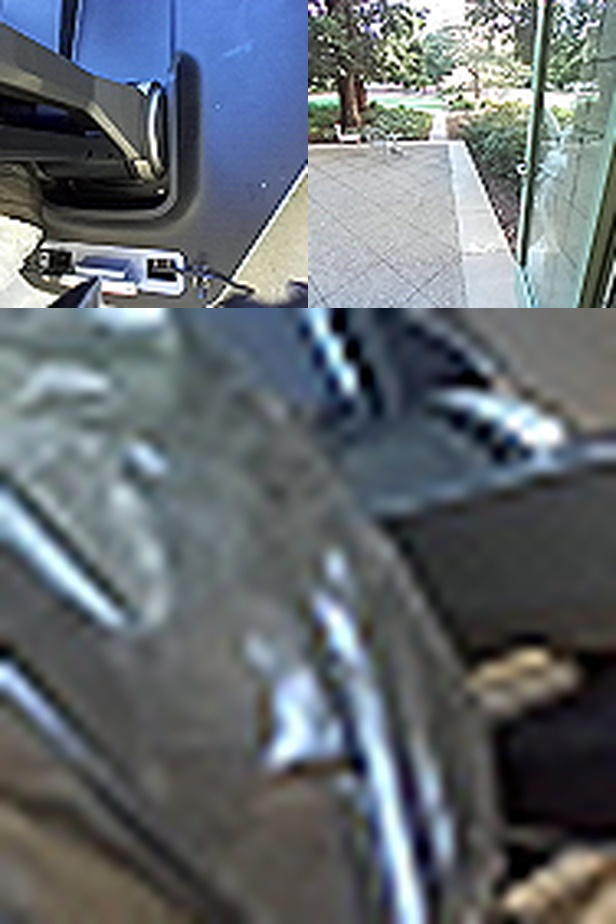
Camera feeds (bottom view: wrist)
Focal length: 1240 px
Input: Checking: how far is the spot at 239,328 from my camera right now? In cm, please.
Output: 49.5cm
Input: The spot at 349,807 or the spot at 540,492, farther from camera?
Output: the spot at 540,492
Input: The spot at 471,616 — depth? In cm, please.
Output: 22.0cm
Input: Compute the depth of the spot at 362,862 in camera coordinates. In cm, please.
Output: 12.8cm
